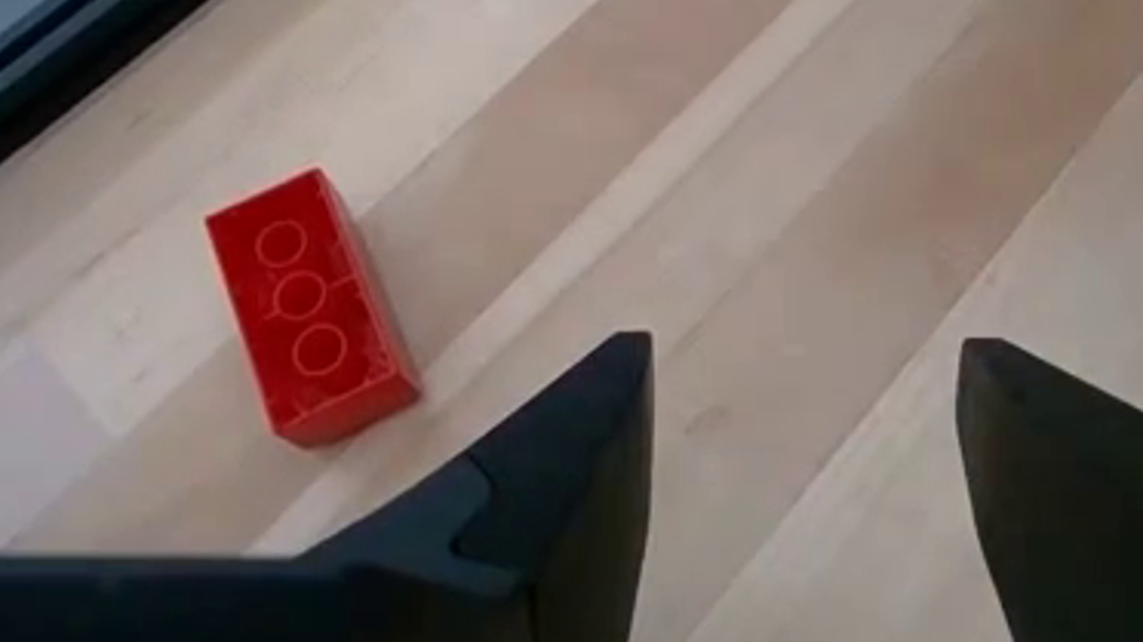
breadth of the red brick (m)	0.03
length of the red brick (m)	0.07
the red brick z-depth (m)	0.25
